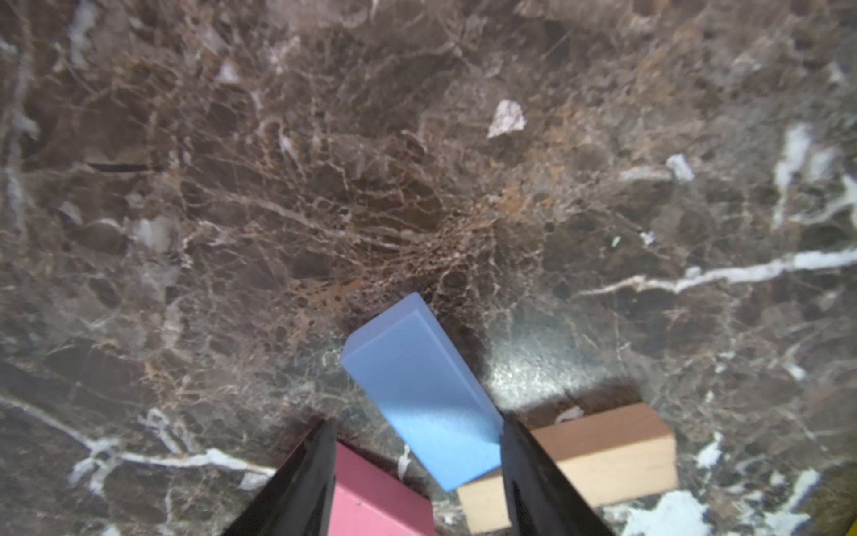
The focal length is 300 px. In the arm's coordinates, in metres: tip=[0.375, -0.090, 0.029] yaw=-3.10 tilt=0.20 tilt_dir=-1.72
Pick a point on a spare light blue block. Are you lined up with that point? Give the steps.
Spare light blue block: at (418, 390)
Going straight down, the gripper lands at: (419, 434)
Gap right in the image ~ 0.000 m
Gap up in the image ~ 0.016 m
Image right, in the arm's axes = (cos(yaw), sin(yaw)) = (cos(-3.10), sin(-3.10)) = (-0.999, -0.042)
Image up, in the arm's axes = (-sin(yaw), cos(yaw)) = (0.042, -0.999)
Move = gap right * image right + gap up * image up = 0.000 * (-0.999, -0.042) + 0.016 * (0.042, -0.999) = (0.001, -0.016) m
Goal = tip + move = (0.375, -0.090) + (0.001, -0.016) = (0.376, -0.106) m
Length of the move = sqrt(0.001**2 + (-0.016)**2) = 0.016 m
Lined up (within 0.02 m)? 0.016 < 0.02, so yes
